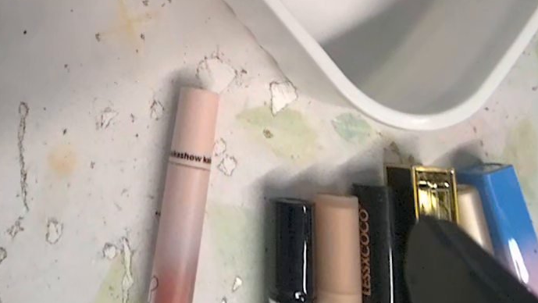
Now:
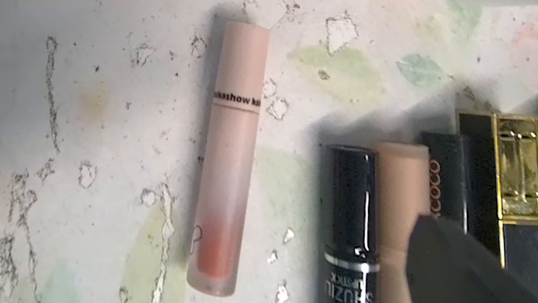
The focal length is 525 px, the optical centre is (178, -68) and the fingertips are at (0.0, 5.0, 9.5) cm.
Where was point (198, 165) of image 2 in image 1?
[155, 220]
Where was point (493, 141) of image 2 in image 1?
[412, 192]
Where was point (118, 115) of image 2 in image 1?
[83, 174]
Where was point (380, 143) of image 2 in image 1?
[317, 195]
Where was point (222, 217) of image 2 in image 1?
[176, 266]
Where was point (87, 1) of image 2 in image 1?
[57, 69]
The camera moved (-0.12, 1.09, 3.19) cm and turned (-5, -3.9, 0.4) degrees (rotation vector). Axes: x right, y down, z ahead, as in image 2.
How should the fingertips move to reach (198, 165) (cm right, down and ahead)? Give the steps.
Match in image 1: (155, 220)
Lens distortion: small
Without the rotation = (155, 220) rotated by (5, 3.9, -0.4) degrees = (193, 163)
Disparity in x = 193 - 198 = -5 px, too small to triangulate
Depth by eye ≈ 21.4 cm
Right of the camera ≈ 0.8 cm
Down from the camera ≈ 8.8 cm
Offset = (right, down, depth) - fingertips = (0.8, 8.8, 21.4) - (0.0, 5.0, 9.5) = (0.8, 3.8, 11.9) cm
Between the fingers? no
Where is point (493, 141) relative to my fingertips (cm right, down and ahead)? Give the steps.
Match in image 1: (412, 192)
Lens distortion: small
Without the rotation = (412, 192) rotated by (5, 3.9, -0.4) degrees = (448, 143)
Disparity in x = 448 - 493 = -45 px
Pixels from centre = 448 - 178 = 270 px
Depth = (focal length * move right - pixels from centre * move ahead) / disparity = (525 * (-0.12) - 270 * 3.19) / (-45) = (-63 - 861.3) / (-45) = -924.3 / (-45) = 20.5 cm
Right of the camera ≈ 12.3 cm
Down from the camera ≈ 7.6 cm
Offset = (right, down, depth) - fingertips = (12.3, 7.6, 20.5) - (0.0, 5.0, 9.5) = (12.3, 2.6, 11.0) cm
Between the fingers? no
